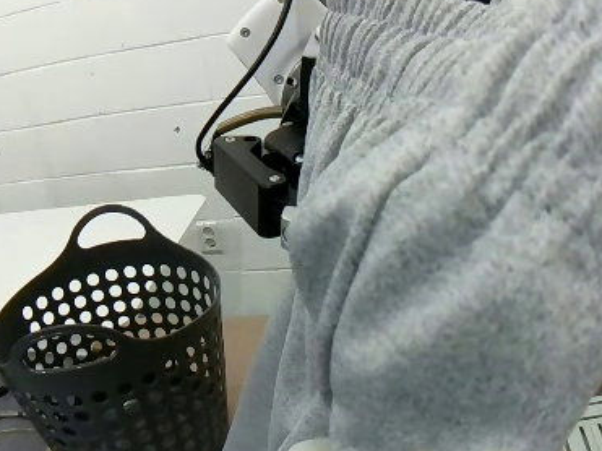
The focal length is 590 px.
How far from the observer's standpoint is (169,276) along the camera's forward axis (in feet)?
2.114

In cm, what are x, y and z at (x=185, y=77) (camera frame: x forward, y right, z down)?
(169.7, -34.3, -44.5)

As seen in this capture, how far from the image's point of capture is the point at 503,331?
0.072 metres

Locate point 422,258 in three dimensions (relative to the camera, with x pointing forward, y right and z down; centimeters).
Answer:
(8.1, 1.7, 0.5)

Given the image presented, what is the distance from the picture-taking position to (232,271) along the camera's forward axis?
193.5cm

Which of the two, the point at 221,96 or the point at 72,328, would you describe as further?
the point at 221,96

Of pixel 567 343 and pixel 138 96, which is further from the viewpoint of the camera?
pixel 138 96

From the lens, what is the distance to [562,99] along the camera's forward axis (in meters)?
0.070

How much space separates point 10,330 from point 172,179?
130.0cm

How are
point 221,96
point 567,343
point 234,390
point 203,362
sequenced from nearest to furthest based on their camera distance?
point 567,343
point 203,362
point 234,390
point 221,96

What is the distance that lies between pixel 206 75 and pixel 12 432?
1386 mm

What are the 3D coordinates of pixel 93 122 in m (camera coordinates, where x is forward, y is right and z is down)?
(1.761, -0.657, -0.327)

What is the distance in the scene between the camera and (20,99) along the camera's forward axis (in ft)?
5.744

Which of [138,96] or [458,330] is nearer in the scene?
[458,330]

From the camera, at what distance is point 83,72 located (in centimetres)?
170.5

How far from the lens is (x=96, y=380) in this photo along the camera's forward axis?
1.489 feet

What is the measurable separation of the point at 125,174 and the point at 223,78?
44.4 centimetres

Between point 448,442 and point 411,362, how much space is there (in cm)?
1.3

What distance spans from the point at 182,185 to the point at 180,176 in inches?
1.26

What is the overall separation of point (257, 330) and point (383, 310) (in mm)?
748

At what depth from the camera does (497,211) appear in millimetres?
75

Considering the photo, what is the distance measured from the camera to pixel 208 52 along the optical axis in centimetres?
167.1

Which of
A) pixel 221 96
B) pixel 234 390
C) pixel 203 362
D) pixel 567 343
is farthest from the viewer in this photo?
pixel 221 96
